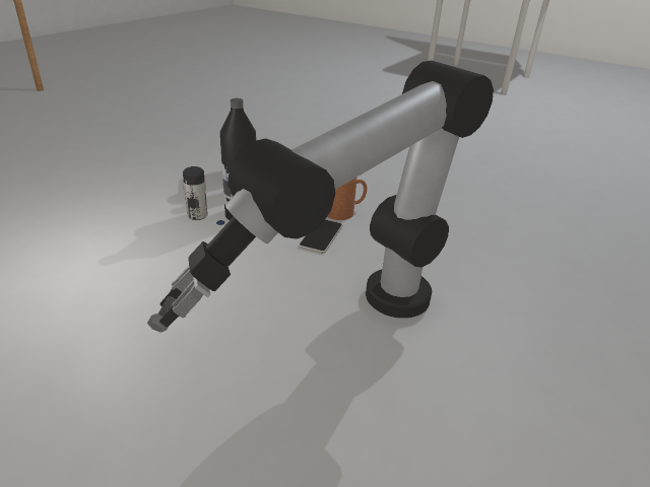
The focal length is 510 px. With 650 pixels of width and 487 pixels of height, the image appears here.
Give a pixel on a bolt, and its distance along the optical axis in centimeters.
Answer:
[156,318], 69.6 centimeters

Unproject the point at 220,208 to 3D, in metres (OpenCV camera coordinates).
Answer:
(-0.285, -0.096, 1.385)

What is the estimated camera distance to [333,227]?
1.315 meters

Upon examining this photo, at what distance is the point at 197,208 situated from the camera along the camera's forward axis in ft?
4.276

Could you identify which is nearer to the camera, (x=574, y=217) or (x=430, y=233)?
(x=430, y=233)

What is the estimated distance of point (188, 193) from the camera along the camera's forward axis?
1281 mm

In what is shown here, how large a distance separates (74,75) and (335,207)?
1.741 metres

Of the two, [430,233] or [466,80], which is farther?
[430,233]

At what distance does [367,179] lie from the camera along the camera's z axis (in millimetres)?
1583

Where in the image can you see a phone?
(321, 237)

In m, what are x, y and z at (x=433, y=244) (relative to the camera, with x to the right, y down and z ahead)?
(0.205, 0.001, 0.979)

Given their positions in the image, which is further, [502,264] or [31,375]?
[502,264]

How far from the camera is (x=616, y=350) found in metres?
1.004

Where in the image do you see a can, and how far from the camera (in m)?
(195,193), 1.279 m

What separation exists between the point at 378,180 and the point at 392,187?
59mm

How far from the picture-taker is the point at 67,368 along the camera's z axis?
0.883 m

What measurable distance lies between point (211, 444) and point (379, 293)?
0.448 metres

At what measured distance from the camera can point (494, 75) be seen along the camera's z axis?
2679 mm

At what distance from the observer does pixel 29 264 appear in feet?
3.708

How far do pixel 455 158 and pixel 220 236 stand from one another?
1.237 meters
